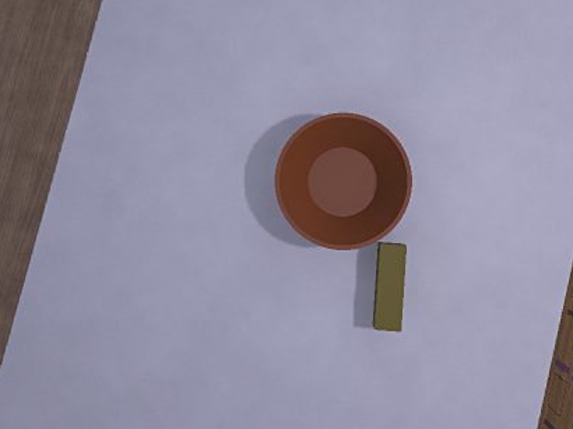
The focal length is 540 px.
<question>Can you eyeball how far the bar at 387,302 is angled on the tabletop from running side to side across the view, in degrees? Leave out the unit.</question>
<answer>86</answer>
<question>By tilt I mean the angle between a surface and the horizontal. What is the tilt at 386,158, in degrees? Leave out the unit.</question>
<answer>51</answer>
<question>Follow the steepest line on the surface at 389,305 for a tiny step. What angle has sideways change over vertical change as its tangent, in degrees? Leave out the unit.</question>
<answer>90</answer>
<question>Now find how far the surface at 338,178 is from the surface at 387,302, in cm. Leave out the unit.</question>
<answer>14</answer>
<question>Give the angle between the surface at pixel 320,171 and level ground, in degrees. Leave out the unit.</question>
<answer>0</answer>
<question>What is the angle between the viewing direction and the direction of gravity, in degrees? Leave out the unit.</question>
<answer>5</answer>
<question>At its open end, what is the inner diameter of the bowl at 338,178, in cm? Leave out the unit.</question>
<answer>13</answer>
